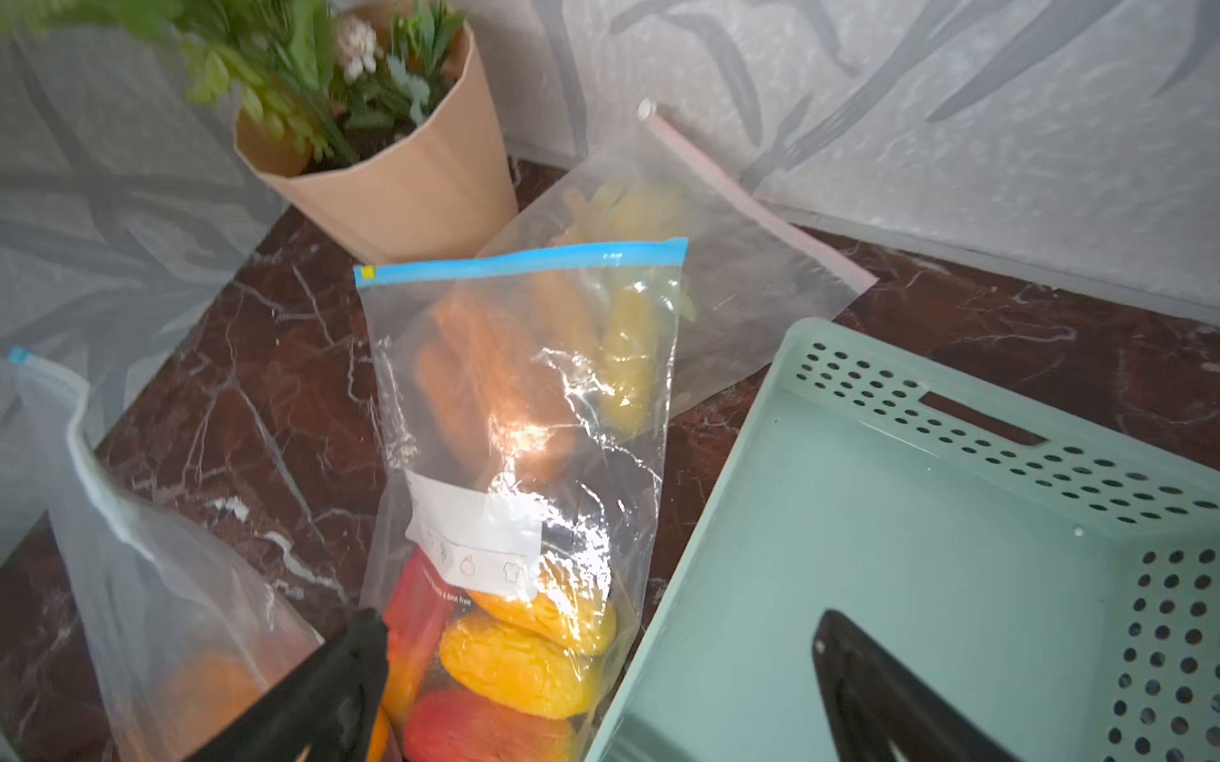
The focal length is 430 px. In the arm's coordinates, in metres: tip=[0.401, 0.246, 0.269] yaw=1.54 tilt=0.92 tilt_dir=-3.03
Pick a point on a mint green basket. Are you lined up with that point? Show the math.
Mint green basket: at (891, 528)
Where the gripper would land if lowered straight down: (654, 611)
Offset right in the image ≈ 0.170 m
Offset up in the image ≈ 0.051 m
Image right, in the arm's axes = (cos(yaw), sin(yaw)) = (cos(1.54), sin(1.54)) = (0.031, 1.000)
Image up, in the arm's axes = (-sin(yaw), cos(yaw)) = (-1.000, 0.031)
Move = offset right × image right + offset up × image up = 0.170 × (0.031, 1.000) + 0.051 × (-1.000, 0.031) = (-0.046, 0.172) m
Target = tip + move = (0.401, 0.246) + (-0.046, 0.172) = (0.355, 0.418) m
Distance to move = √((-0.046)² + 0.172²) = 0.178 m
Lined up (within 0.02 m)? 0.178 ≥ 0.02, so no
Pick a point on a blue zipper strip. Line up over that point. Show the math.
Blue zipper strip: at (520, 261)
Where the gripper would land if lowered straight down: (654, 611)
Offset right in the image ≈ -0.067 m
Offset up in the image ≈ 0.180 m
Image right, in the arm's axes = (cos(yaw), sin(yaw)) = (cos(1.54), sin(1.54)) = (0.031, 1.000)
Image up, in the arm's axes = (-sin(yaw), cos(yaw)) = (-1.000, 0.031)
Move = offset right × image right + offset up × image up = -0.067 × (0.031, 1.000) + 0.180 × (-1.000, 0.031) = (-0.182, -0.061) m
Target = tip + move = (0.401, 0.246) + (-0.182, -0.061) = (0.219, 0.185) m
Distance to move = √((-0.182)² + (-0.061)²) = 0.192 m
Lined up to begin with (within 0.02 m)? 0.192 ≥ 0.02, so no
